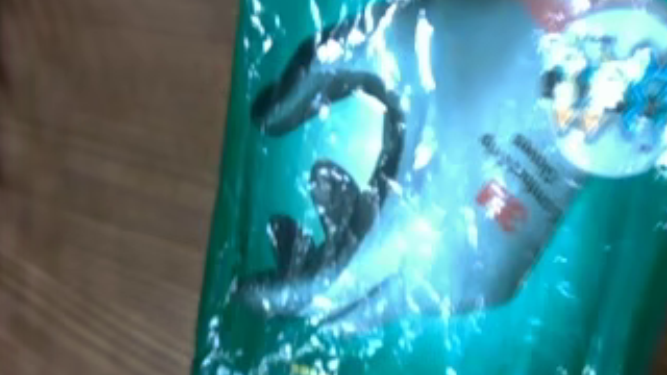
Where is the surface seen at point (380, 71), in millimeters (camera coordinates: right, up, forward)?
(12, 28, 165)

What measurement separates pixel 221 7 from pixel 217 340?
10.1 centimetres

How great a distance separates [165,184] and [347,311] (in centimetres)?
9.1

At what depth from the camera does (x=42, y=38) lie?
0.27 metres

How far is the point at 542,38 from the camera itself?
137 mm

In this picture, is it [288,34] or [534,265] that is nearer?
[534,265]

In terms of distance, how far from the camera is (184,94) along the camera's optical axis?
0.23 metres

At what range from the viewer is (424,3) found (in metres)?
0.16

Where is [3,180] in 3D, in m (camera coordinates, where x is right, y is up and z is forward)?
(-0.128, 0.003, 0.294)

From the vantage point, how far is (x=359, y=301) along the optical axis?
174mm

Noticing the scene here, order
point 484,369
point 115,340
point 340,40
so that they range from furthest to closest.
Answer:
1. point 115,340
2. point 340,40
3. point 484,369

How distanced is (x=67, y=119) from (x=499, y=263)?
7.19 inches

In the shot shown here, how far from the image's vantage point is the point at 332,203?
17.8cm

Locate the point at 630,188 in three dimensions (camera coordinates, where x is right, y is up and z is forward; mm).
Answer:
(59, 0, 127)

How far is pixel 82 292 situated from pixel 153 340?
4.0cm

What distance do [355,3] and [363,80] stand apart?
0.74 inches

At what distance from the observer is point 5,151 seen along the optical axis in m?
0.29

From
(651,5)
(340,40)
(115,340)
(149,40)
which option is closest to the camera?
(651,5)

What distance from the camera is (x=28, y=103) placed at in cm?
28.1

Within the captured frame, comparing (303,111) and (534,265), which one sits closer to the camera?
(534,265)

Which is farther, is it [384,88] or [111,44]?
[111,44]

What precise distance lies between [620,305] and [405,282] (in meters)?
0.05

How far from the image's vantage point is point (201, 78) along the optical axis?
0.23 m
